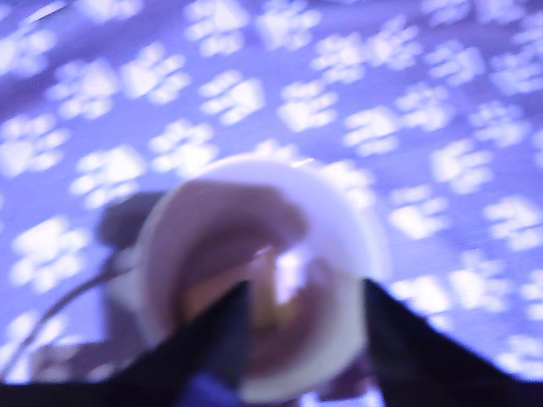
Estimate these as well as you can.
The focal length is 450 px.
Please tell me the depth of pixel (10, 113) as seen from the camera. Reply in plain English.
Estimated at 23.0 centimetres.
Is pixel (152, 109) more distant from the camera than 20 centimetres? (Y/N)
Y.
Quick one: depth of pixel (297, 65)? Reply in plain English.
It's about 27.1 centimetres away.
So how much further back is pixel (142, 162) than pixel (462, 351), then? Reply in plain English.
It's 15.2 centimetres farther away.
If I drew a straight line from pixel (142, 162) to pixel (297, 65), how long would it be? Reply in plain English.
roughly 10.8 centimetres
